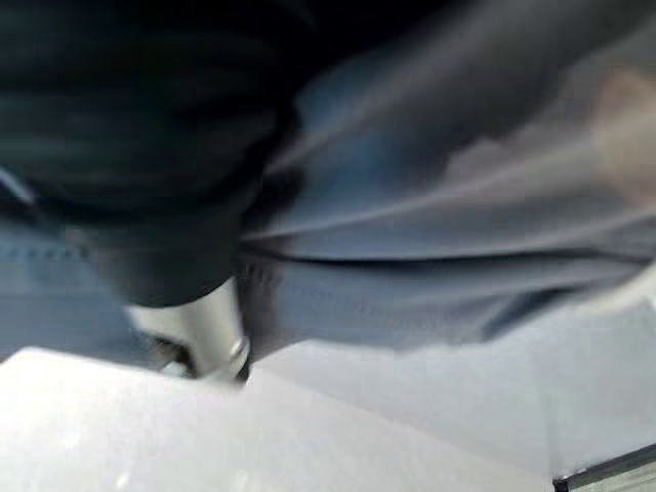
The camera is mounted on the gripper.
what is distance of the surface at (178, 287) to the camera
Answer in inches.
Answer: About 3.6in.
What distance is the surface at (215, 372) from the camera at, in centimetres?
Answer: About 12.5cm.
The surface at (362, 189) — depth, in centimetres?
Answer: About 9.4cm.
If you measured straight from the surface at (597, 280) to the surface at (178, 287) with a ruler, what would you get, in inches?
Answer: About 6.2in.
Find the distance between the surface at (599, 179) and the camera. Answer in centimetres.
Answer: About 9.5cm.
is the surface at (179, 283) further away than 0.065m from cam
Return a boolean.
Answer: True
